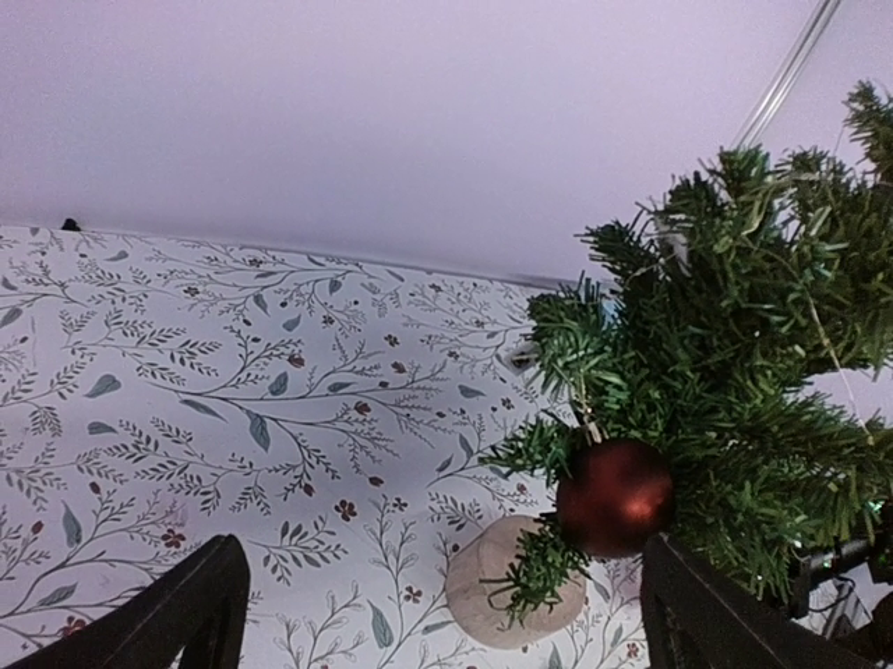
Give the dark red ball's coordinates in the camera frame, in millimeters, with axes x forward, y right, z down.
=> (152, 61, 59)
Taking the camera as the origin, where is the stump? Express it as x, y, z in millimeters along x forward, y right, z down.
=> (284, 26, 162)
What are the components, in millimeters, of the vector that starts at the fingertips and ends at the tree? Use camera axes x forward, y right, z down.
=> (71, 118, -44)
